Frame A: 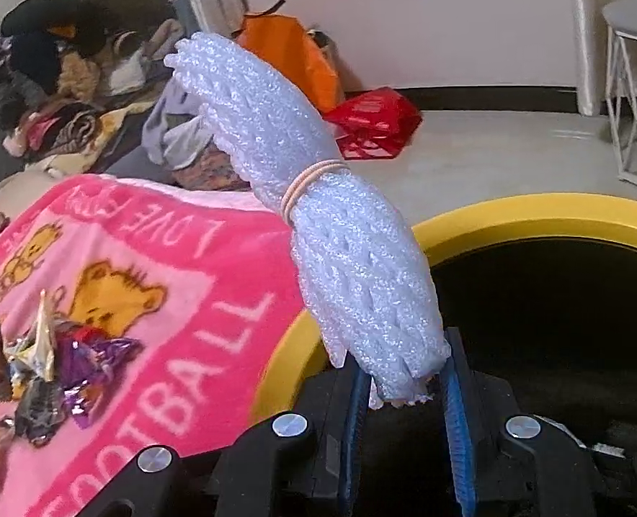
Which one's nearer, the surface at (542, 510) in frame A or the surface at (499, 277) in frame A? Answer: surface at (542, 510) in frame A
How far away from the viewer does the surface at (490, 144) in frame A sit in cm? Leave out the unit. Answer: 127.1
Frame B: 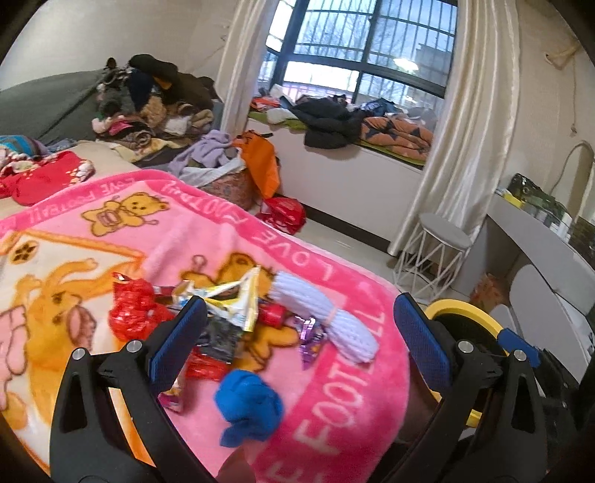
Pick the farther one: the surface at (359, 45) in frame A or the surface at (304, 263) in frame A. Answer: surface at (359, 45) in frame A
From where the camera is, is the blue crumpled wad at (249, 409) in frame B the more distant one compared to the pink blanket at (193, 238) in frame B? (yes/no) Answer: No
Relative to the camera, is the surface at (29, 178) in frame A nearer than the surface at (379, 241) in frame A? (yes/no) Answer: No
